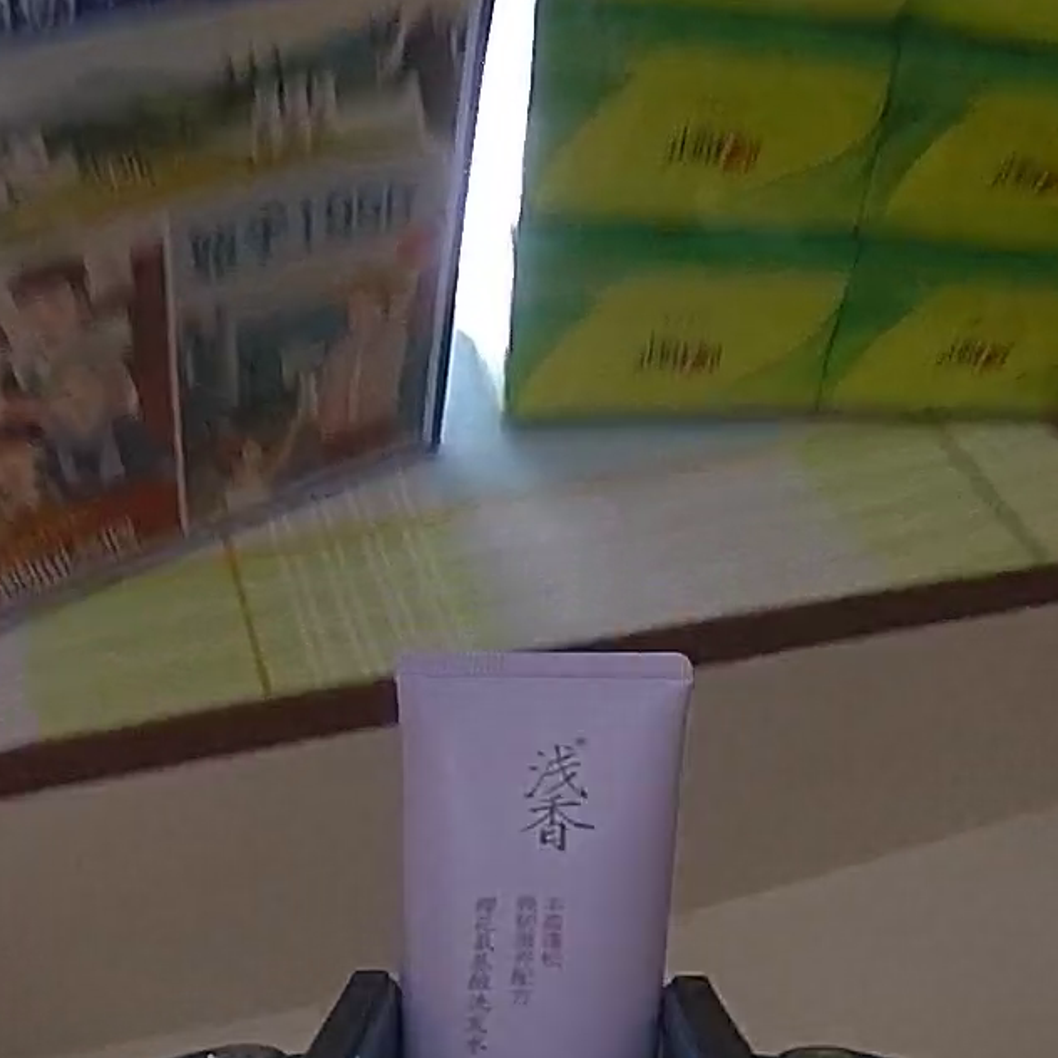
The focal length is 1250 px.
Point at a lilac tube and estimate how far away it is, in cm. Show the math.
Location: (538, 760)
Opposite edges: (404, 998), (658, 998)
Span in the image = 658 - 404 = 254 px
Physical span ~ 2.7 cm
Depth = focal length * physical span / span in the image = 1250 * 2.7 / 254 = 13.3 cm
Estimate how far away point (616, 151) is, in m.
0.392
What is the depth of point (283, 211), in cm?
33.4
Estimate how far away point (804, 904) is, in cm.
34.0
